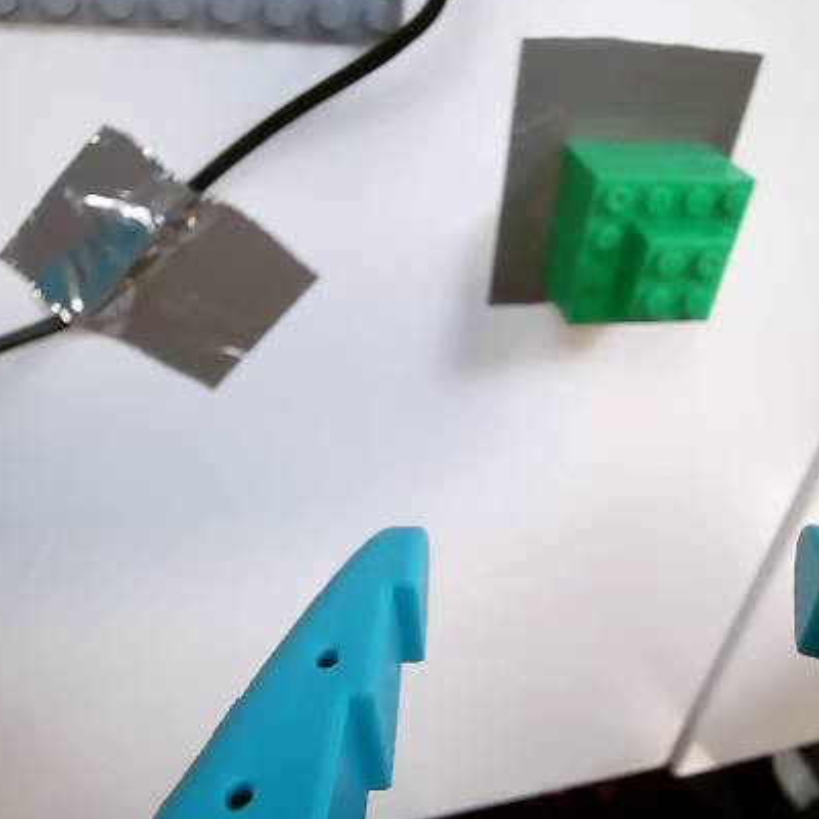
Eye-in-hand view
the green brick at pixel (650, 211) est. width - 3 cm
